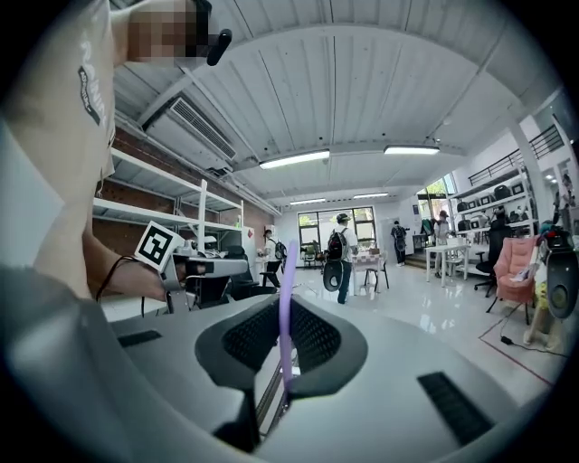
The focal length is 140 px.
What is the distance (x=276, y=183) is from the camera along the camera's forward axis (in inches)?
149.41

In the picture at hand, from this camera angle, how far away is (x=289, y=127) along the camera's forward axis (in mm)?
1835

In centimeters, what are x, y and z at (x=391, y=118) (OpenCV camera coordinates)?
(157.7, -171.8, 145.6)

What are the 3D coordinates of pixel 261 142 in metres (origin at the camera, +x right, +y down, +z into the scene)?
(-0.478, -1.518, 2.133)

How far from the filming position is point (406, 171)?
115.17 inches

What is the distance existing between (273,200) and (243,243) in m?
2.507

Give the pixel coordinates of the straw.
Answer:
[285,308]

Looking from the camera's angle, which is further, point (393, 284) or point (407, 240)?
point (407, 240)

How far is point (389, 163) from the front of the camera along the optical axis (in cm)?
268.1

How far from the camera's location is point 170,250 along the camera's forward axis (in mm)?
185

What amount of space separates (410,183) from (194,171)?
18.723ft

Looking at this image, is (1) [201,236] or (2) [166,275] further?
(1) [201,236]

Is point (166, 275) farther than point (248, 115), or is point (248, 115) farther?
point (248, 115)

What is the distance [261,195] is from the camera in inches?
176.40

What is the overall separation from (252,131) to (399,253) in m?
5.827

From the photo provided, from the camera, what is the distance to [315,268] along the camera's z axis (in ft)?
16.726

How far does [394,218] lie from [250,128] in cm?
551.4

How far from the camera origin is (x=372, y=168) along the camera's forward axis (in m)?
2.996
